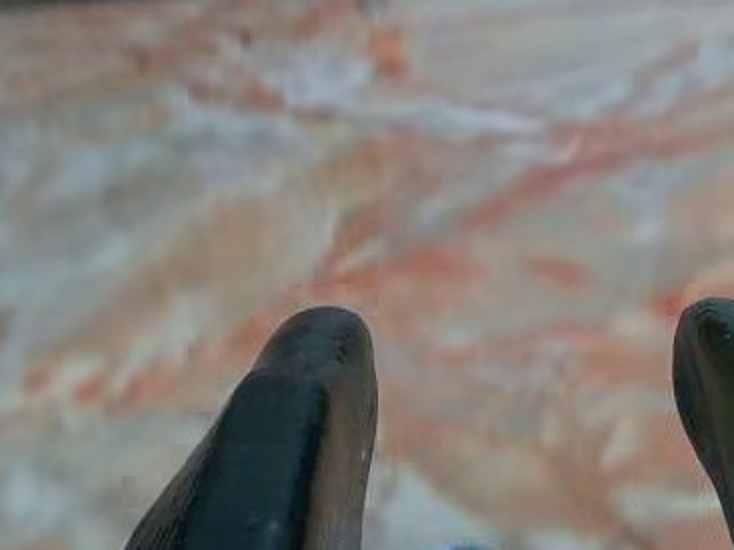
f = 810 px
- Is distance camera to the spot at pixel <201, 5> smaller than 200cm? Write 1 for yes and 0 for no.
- 1
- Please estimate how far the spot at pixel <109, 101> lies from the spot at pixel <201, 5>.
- That's roughly 253mm.
